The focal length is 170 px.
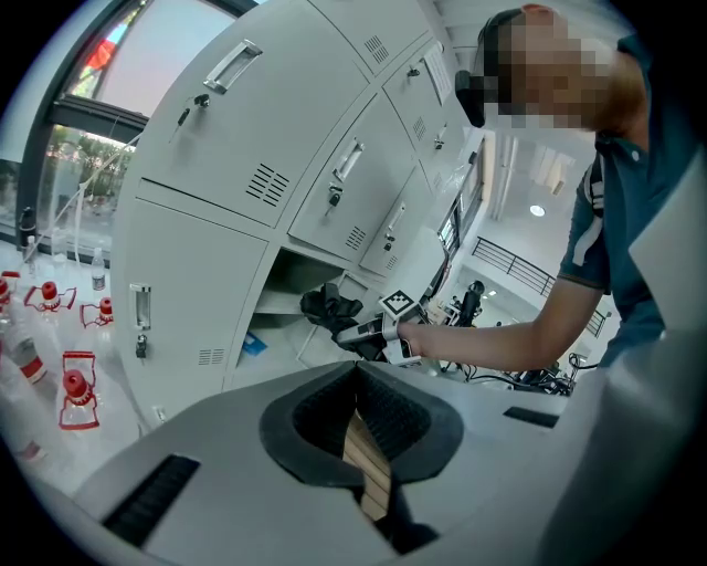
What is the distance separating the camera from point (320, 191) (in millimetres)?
354

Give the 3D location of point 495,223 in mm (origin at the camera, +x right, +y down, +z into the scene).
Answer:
(4997, -1994, 4623)

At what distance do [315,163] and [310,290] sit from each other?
481mm

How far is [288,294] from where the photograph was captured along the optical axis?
666 mm

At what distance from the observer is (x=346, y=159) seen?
0.350 meters

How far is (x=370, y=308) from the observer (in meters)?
0.536

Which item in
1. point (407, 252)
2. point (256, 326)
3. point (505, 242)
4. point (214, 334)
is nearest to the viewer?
point (214, 334)

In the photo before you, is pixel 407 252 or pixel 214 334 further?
pixel 407 252

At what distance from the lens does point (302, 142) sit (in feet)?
0.883

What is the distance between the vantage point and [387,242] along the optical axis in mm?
652

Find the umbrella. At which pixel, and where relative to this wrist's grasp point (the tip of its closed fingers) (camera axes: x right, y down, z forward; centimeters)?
[329,306], offset (-6.4, 1.0, 29.1)

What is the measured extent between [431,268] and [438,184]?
1.869 feet

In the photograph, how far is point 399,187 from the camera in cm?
53.4

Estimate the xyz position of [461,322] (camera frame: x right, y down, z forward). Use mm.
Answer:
(1459, 559, 1978)

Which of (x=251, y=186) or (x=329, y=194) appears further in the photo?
(x=329, y=194)

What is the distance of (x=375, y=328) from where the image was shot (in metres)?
0.336

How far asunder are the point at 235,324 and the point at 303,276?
0.382 m

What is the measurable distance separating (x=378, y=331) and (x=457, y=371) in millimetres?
2557
